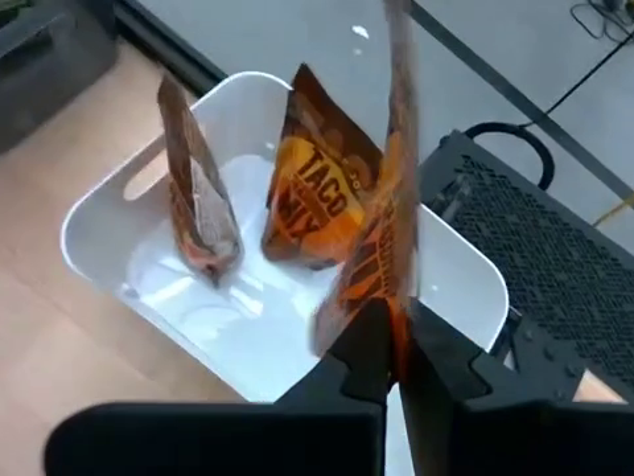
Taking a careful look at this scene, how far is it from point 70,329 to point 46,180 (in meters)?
0.09

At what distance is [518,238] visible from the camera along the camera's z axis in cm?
65.3

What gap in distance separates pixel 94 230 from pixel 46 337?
8.6cm

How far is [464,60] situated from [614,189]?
712 mm

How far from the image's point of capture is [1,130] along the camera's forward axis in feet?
0.84

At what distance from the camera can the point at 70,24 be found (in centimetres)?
23.9

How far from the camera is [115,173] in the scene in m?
0.20

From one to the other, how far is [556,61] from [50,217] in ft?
5.94

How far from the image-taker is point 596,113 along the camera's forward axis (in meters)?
1.53

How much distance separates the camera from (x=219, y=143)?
0.27 meters

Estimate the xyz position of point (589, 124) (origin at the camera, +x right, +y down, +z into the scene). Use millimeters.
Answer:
(1013, -420, 1505)

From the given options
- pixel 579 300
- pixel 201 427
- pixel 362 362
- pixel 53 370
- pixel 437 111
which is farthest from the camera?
pixel 437 111

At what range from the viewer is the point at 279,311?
27.6 centimetres

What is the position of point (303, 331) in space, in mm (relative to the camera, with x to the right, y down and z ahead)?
(-8, 60, 275)

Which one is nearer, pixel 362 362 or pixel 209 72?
pixel 362 362

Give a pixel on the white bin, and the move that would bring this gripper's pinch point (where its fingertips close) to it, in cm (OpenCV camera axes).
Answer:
[110,217], offset (-11.9, -2.9, 10.8)

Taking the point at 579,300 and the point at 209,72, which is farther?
the point at 579,300

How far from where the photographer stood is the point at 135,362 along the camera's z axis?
0.26m
